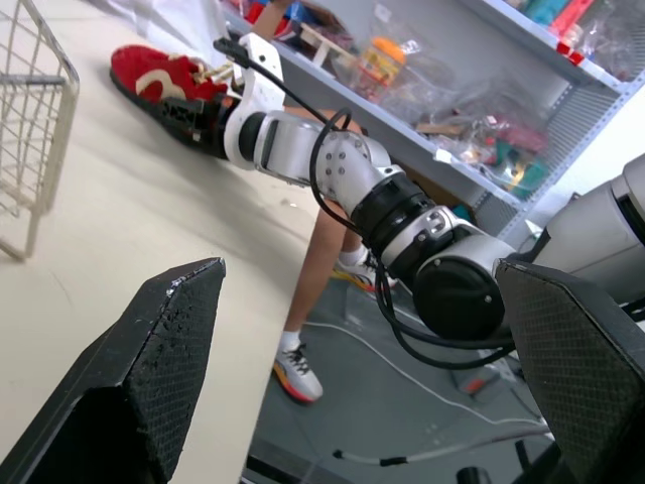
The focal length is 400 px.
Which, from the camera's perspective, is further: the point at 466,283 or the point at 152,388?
the point at 466,283

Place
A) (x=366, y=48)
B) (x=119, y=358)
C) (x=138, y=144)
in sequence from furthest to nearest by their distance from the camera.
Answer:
(x=366, y=48) → (x=138, y=144) → (x=119, y=358)

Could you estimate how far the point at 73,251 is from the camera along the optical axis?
23.9cm

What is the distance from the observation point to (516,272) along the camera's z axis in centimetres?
9.7

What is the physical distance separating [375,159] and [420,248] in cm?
8.3

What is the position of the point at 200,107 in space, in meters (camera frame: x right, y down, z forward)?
(-0.120, -0.129, 0.378)

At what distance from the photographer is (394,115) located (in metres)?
1.42

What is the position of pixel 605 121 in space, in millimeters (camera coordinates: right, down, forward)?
(904, -391, 1270)

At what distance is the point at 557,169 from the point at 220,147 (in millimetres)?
1339

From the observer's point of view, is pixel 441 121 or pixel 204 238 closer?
pixel 204 238

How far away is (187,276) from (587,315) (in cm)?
7.5

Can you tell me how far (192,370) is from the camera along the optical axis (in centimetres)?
8.1

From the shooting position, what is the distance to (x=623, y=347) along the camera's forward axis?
0.202 ft

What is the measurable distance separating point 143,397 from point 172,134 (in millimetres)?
401

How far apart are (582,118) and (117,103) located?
1.50 metres

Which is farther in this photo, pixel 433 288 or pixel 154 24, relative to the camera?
pixel 154 24

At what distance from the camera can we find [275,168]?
0.37m

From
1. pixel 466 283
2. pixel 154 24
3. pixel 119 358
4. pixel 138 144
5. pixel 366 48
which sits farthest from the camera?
pixel 366 48

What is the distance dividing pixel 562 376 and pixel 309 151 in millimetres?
300

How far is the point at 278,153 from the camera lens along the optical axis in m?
0.36

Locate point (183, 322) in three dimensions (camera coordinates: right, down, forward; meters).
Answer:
(-0.027, 0.015, 0.076)

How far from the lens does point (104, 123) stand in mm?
362

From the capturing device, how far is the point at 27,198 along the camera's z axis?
0.24 metres
